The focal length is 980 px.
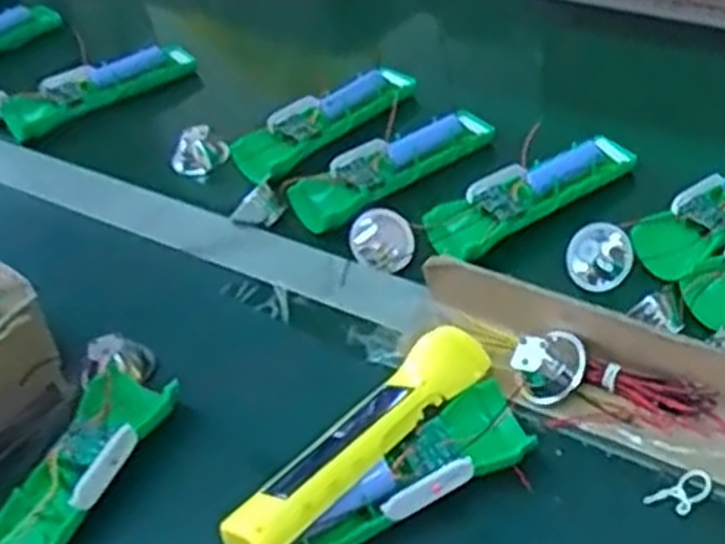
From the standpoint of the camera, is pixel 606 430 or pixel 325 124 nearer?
pixel 606 430

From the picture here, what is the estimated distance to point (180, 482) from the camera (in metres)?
0.581

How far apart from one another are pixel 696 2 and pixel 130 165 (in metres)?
0.585

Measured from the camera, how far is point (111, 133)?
0.984 meters

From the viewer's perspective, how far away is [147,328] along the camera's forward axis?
0.724 m

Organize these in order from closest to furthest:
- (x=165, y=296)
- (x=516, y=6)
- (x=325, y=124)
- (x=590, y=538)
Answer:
(x=590, y=538), (x=165, y=296), (x=325, y=124), (x=516, y=6)

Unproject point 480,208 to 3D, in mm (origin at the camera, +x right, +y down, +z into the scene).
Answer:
(84, -45, 693)

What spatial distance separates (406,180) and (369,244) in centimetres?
8.4

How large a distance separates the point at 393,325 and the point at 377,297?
2.7 cm

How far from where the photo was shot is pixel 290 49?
1220 millimetres

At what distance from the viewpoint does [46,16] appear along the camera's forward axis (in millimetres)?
1086

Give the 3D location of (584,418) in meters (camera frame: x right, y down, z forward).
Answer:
(0.127, 0.084, 0.554)

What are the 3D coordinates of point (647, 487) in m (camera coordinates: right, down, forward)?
(0.151, 0.115, 0.514)

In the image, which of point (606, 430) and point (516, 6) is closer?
point (606, 430)

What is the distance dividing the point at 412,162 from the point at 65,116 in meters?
0.356

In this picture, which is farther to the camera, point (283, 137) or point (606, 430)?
point (283, 137)

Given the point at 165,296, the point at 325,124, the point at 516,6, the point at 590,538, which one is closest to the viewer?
the point at 590,538

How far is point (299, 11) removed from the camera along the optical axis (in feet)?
3.849

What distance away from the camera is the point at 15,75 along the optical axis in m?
1.056

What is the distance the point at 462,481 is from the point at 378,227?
0.237m

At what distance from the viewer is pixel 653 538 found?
49.3 centimetres

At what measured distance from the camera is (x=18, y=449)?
2.091 ft

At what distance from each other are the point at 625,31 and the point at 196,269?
50.7cm
